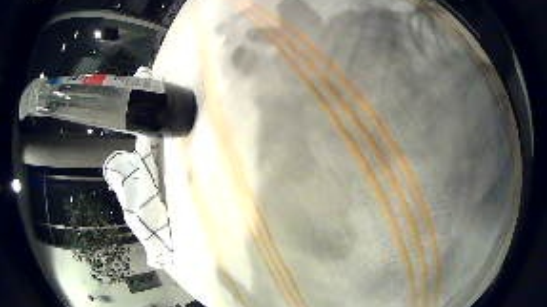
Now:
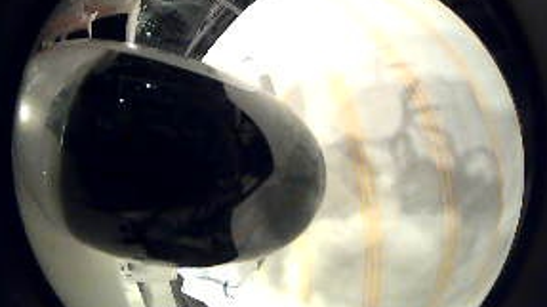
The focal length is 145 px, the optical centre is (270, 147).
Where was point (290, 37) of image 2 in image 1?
[173, 44]
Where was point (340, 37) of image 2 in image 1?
[187, 30]
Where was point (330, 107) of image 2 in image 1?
[175, 73]
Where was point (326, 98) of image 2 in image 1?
[174, 69]
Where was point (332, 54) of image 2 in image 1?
[181, 43]
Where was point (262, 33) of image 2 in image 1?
[165, 49]
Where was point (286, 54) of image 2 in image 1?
[169, 56]
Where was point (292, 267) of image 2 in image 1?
[169, 185]
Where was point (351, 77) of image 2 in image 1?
[183, 50]
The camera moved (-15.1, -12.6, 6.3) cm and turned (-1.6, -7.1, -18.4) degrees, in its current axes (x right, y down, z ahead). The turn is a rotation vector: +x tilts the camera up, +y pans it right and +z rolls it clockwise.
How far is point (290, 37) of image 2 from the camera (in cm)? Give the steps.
Same point in image 1: (173, 44)
Lens distortion: too large to triangulate
Depth by eye ≈ 21.9 cm
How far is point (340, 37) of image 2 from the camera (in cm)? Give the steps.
Same point in image 1: (187, 30)
Lens distortion: too large to triangulate
Depth by eye ≈ 15.4 cm
